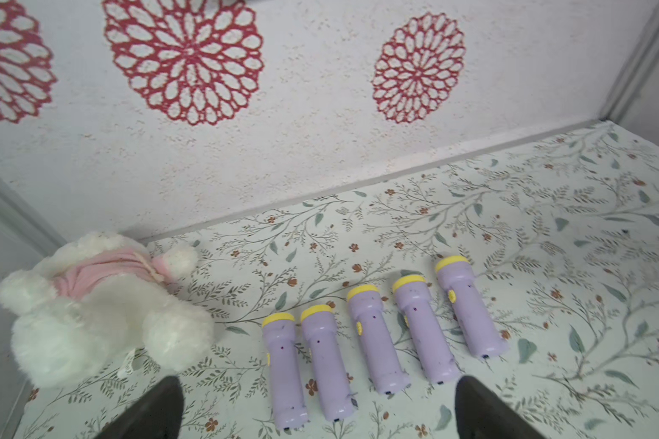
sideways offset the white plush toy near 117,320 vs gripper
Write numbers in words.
left twenty-three centimetres
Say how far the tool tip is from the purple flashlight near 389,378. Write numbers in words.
twenty-five centimetres
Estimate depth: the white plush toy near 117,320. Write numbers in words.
thirty-one centimetres
